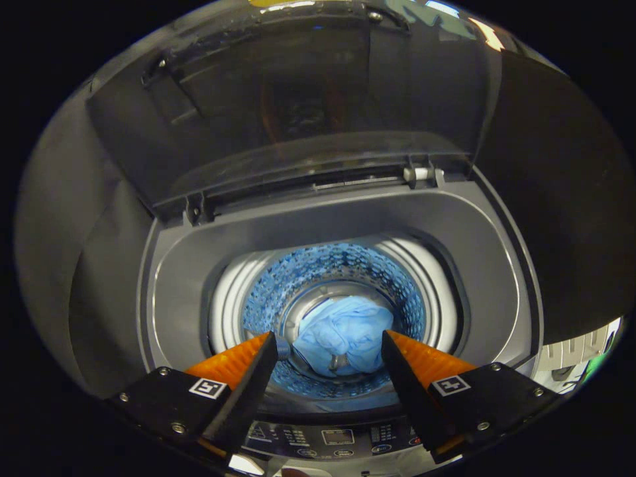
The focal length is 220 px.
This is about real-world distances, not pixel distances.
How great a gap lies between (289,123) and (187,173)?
13.6 centimetres

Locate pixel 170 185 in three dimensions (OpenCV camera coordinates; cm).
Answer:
(-18.9, -7.9, 22.4)

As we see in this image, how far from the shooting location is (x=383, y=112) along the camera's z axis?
0.17m

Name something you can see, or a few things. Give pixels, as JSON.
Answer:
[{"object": "light blue garment", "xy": [340, 335]}, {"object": "dark see-through lid", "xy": [301, 99]}, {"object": "washing machine", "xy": [181, 278]}, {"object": "control panel", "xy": [333, 438]}, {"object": "blue perforated drum", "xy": [326, 265]}]

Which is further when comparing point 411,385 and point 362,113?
point 362,113

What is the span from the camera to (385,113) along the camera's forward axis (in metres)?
0.17

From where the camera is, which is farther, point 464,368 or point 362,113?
point 362,113

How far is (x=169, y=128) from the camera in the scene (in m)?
0.16

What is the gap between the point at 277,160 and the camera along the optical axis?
22.1 centimetres

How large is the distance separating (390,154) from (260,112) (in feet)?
0.48

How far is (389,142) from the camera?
7.99 inches

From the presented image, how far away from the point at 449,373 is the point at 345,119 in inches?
9.46

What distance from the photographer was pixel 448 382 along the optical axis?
0.188 ft

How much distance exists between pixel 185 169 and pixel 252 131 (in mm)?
97

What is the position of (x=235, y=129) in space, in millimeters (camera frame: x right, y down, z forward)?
(-84, -126, 181)

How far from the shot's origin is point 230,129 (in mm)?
180

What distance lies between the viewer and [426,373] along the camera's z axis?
7.6 cm

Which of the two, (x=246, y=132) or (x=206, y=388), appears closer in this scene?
(x=206, y=388)
